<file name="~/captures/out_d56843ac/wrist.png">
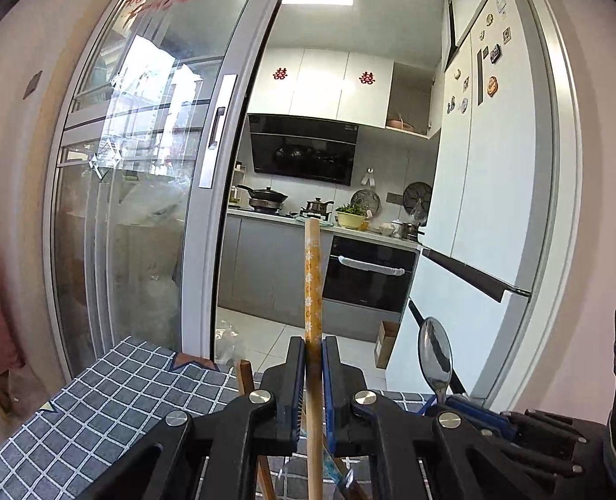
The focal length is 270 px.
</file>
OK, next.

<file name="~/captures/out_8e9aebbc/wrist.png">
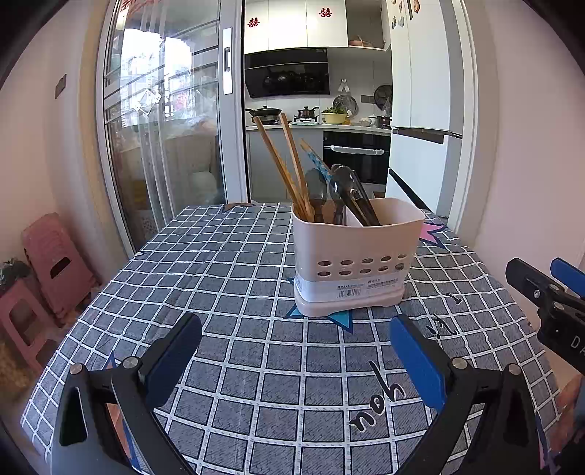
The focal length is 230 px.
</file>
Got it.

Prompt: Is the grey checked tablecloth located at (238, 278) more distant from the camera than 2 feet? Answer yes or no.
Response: no

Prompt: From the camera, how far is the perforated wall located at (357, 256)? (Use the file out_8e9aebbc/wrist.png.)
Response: 0.8 feet

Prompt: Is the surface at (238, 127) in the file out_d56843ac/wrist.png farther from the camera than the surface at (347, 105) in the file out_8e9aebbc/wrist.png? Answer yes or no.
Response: no

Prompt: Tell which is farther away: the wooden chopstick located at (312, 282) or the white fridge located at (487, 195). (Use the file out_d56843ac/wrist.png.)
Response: the white fridge

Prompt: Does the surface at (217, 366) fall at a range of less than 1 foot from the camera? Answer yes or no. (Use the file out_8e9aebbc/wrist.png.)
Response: yes

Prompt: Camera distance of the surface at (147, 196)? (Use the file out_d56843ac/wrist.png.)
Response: 1.6 feet

